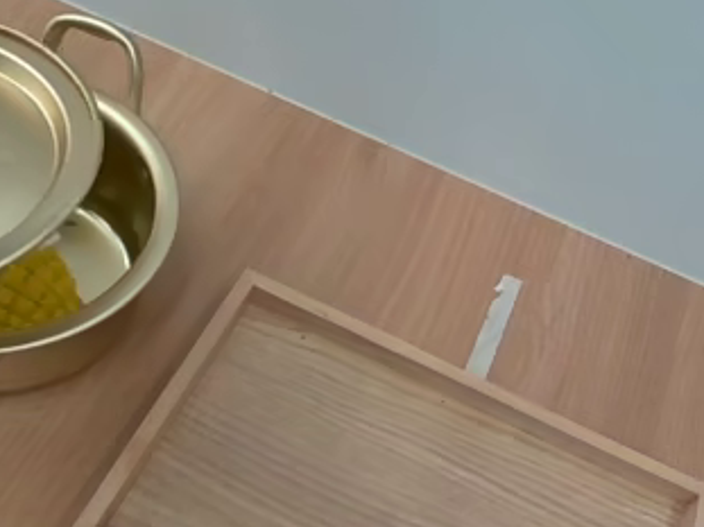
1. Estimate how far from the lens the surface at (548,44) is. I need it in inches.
Depth: 18.0 inches.
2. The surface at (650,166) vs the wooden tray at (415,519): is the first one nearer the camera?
Nope
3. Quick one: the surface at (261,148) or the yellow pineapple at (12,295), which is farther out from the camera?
The surface at (261,148).
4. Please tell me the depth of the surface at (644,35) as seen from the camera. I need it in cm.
It's about 43.3 centimeters away.
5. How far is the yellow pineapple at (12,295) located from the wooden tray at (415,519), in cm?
I get 20.4 centimeters.
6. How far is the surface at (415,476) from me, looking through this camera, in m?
Estimated at 0.411 meters.
